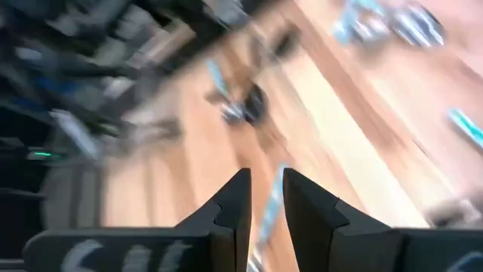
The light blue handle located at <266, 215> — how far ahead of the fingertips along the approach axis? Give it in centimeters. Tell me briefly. 17.1 cm forward.
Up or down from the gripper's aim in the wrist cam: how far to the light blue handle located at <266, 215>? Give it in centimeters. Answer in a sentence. Shift 15.5 cm down to line up.
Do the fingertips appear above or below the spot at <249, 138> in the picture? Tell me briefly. The fingertips appear below the spot at <249, 138> in the picture.
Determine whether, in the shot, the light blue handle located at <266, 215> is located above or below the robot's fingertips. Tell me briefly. In the shot, the light blue handle located at <266, 215> is below the robot's fingertips.
